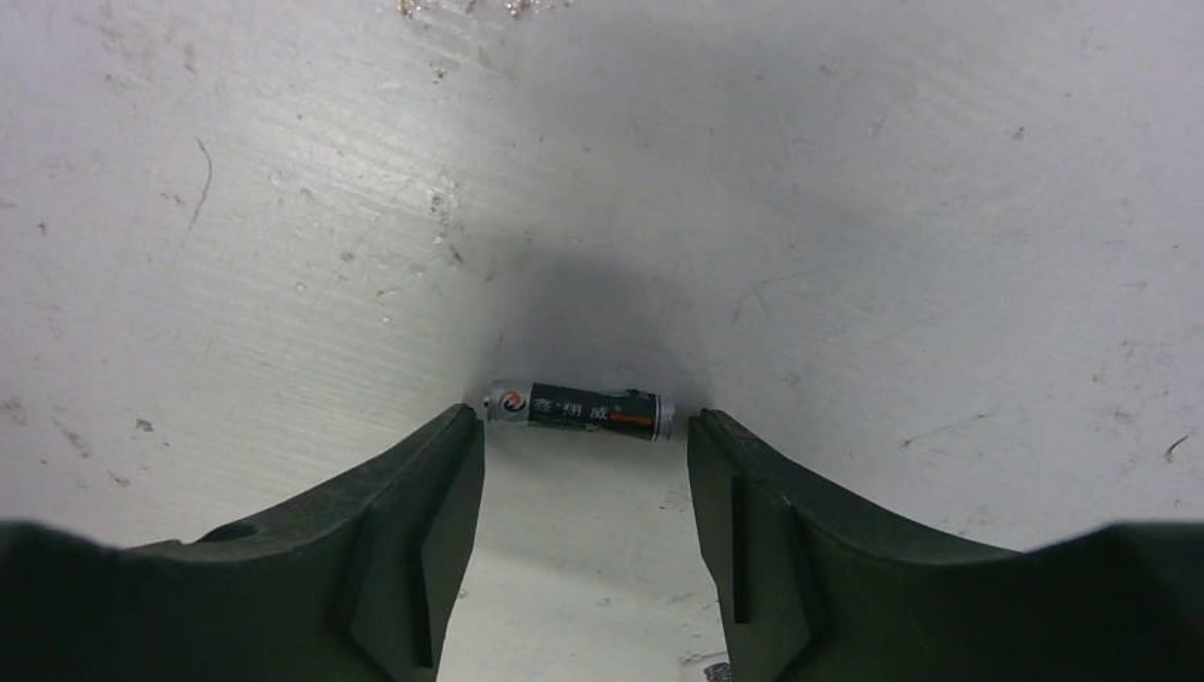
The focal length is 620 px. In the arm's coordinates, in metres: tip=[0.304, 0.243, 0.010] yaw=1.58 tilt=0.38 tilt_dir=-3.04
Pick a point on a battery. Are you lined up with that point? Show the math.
Battery: pixel (629, 412)
Spot straight below the gripper: (585, 415)
Offset right in the picture ≈ 0.010 m
Offset up in the picture ≈ 0.005 m
Picture right, in the arm's axes = (cos(yaw), sin(yaw)) = (cos(1.58), sin(1.58)) = (-0.009, 1.000)
Picture up, in the arm's axes = (-sin(yaw), cos(yaw)) = (-1.000, -0.009)
Move = offset right × picture right + offset up × picture up = 0.010 × (-0.009, 1.000) + 0.005 × (-1.000, -0.009) = (-0.005, 0.010) m
Target = tip + move = (0.304, 0.243) + (-0.005, 0.010) = (0.299, 0.253) m
Distance to move = √((-0.005)² + 0.010²) = 0.011 m
Lined up (within 0.02 m)? 0.011 < 0.02, so yes
